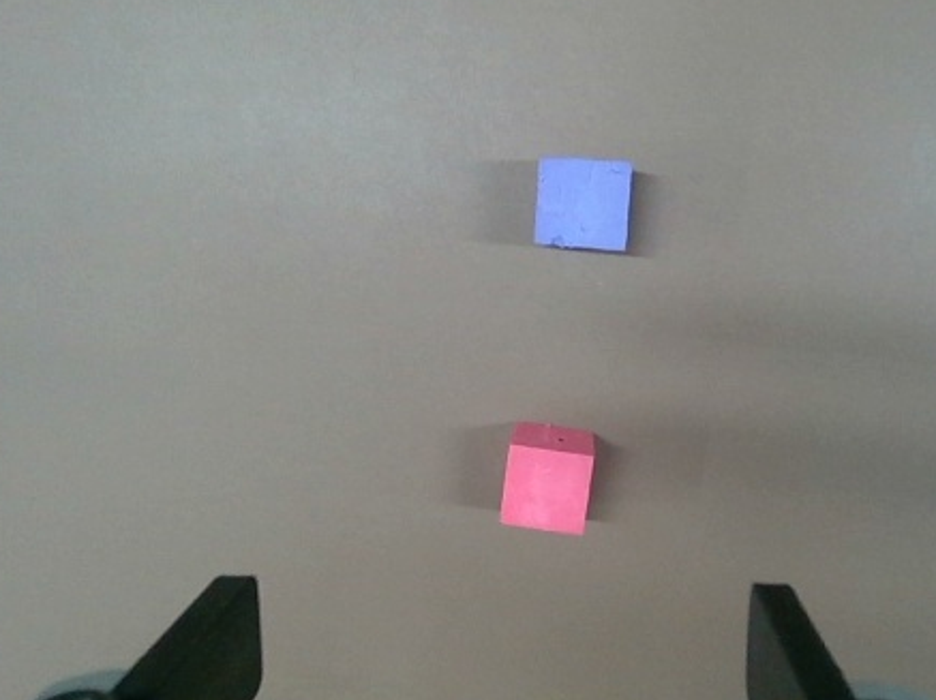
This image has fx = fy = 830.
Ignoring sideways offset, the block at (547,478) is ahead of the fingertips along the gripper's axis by 409 mm.
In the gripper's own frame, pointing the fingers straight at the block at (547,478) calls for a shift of 3 mm to the right and 86 mm down.
